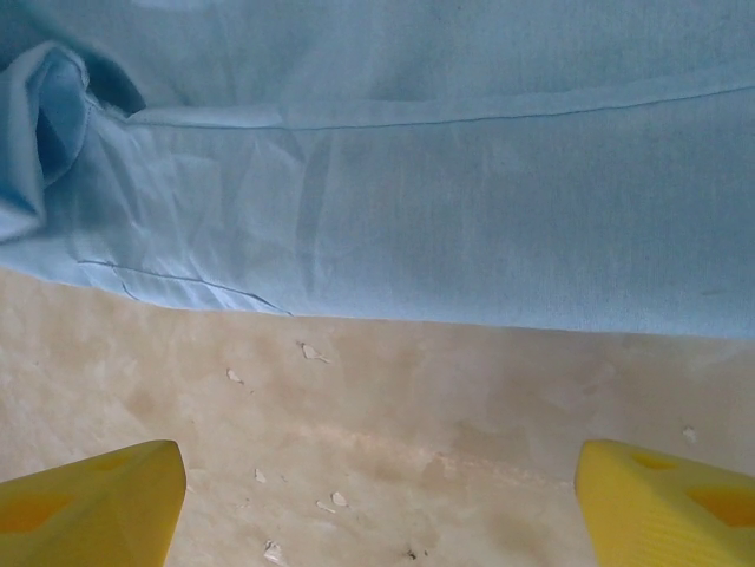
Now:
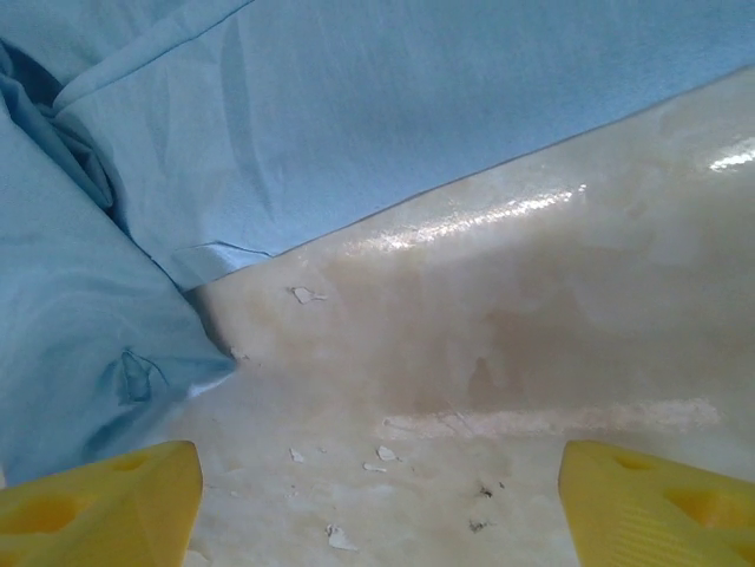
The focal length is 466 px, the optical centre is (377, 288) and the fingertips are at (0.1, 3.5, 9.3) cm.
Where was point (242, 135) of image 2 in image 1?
[308, 229]
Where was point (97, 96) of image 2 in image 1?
[179, 132]
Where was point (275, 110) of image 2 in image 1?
[342, 223]
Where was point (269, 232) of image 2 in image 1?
[302, 304]
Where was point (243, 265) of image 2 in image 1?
[265, 312]
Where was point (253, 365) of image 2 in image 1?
[245, 390]
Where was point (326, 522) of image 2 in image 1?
[267, 537]
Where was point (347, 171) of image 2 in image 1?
[385, 291]
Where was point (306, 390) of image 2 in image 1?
[285, 426]
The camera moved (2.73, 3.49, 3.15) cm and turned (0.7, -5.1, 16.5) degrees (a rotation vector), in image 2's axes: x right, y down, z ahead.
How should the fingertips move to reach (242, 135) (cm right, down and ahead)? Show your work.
In image 1: (308, 229)
Lens distortion: small
With the camera's turn undone = (308, 229) rotated by (-0.7, 5.1, -16.5) degrees = (337, 251)
Disparity in y = 251 − 135 = 116 px
Pixels from centre = 251 − 288 = -37 px
Depth = (focal length × move down − pixels from centre × move ahead) ÷ disparity = (466 × 3.49 − (-37) × 3.15) ÷ 116 = (1626.34 − (-116.55)) ÷ 116 = 1742.89 ÷ 116 = 15.0 cm
Right of the camera = (x − centre x) × depth ÷ focal length = (242 − 377) × 15.0 ÷ 466 = -4.3 cm
Down from the camera = (y − centre y) × depth ÷ focal length = (135 − 288) × 15.0 ÷ 466 = -4.9 cm
Offset = (right, down, depth) − fingertips = (-4.3, -4.9, 15.0) − (0.1, 3.5, 9.3) = (-4.4, -8.4, 5.7) cm
Is that point where the fingertips would close? no
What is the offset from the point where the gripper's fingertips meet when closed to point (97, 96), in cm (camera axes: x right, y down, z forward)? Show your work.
In image 1: (179, 132)
Lens distortion: small
With the camera's turn undone = (179, 132) rotated by (-0.7, 5.1, -16.5) degrees = (193, 198)
Disparity in y = 198 − 96 = 102 px
Pixels from centre = 198 − 288 = -90 px
Depth = (focal length × move down − pixels from centre × move ahead) ÷ disparity = (466 × 3.49 − (-90) × 3.15) ÷ 102 = (1626.34 − (-283.5)) ÷ 102 = 1909.84 ÷ 102 = 18.7 cm
Right of the camera ≈ -11.4 cm
Down from the camera ≈ -7.8 cm
Offset = (right, down, depth) − fingertips = (-11.4, -7.8, 18.7) − (0.1, 3.5, 9.3) = (-11.5, -11.3, 9.4) cm
Is that point where the fingertips would close? no
